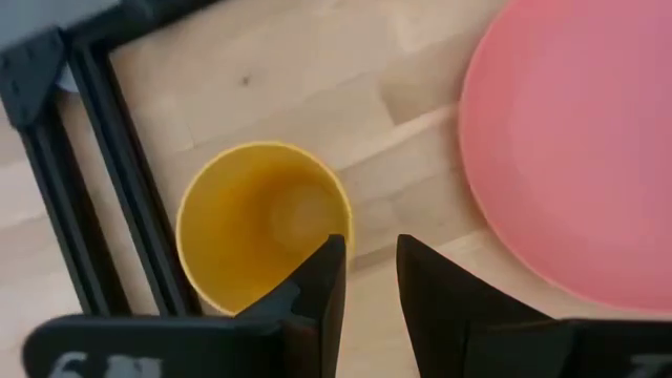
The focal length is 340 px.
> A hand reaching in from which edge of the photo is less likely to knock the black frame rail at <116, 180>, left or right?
right
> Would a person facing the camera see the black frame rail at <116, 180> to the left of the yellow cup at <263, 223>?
no
